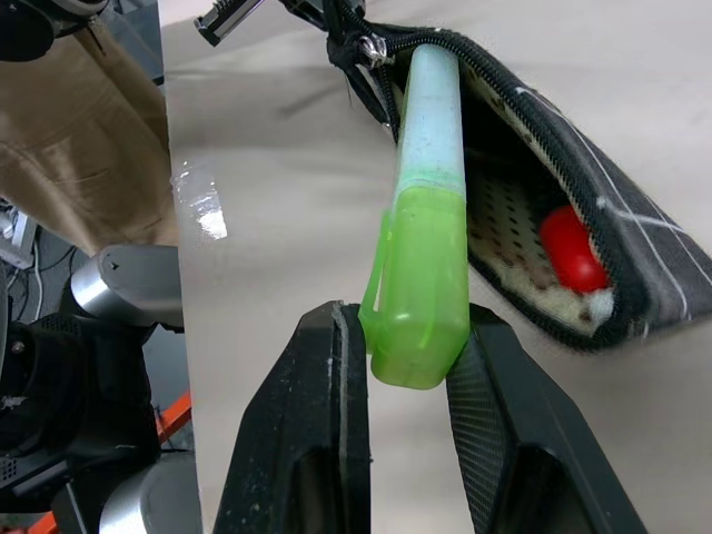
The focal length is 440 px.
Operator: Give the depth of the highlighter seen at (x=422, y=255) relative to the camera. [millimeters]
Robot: Around 84 mm
